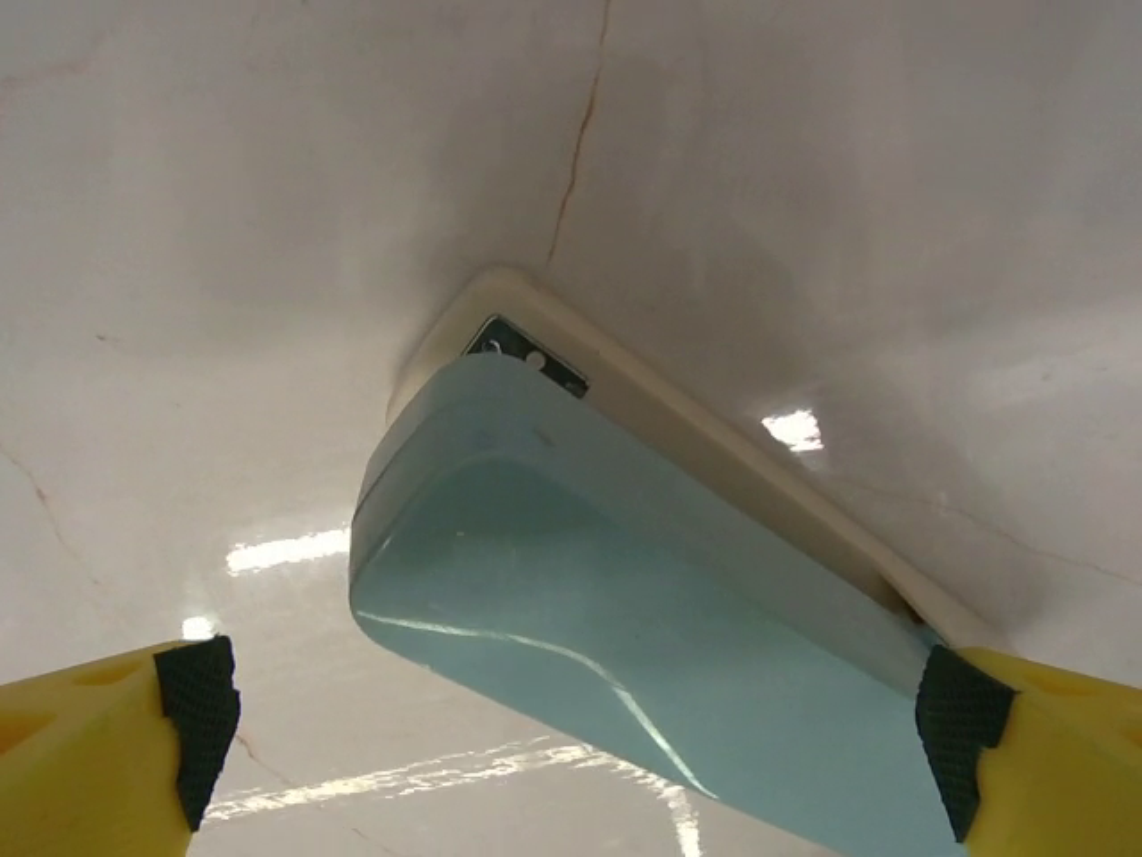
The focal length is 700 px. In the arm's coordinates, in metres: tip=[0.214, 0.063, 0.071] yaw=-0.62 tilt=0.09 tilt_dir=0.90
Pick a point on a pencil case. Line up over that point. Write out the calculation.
Pencil case: at (625, 607)
Spot straight below the gripper: (577, 679)
Offset right in the picture: about 0.005 m
Offset up in the picture: about 0.013 m
Picture right, in the arm's axes = (cos(yaw), sin(yaw)) = (cos(-0.62), sin(-0.62)) = (0.814, -0.581)
Picture up, in the arm's axes = (-sin(yaw), cos(yaw)) = (0.581, 0.814)
Move = offset right * picture right + offset up * picture up = 0.005 * (0.814, -0.581) + 0.013 * (0.581, 0.814) = (0.012, 0.008) m
Target = tip + move = (0.214, 0.063) + (0.012, 0.008) = (0.226, 0.071) m
Length of the move = sqrt(0.012^2 + 0.008^2) = 0.014 m
Lined up before moving (within 0.02 m)? 0.014 < 0.02, so yes
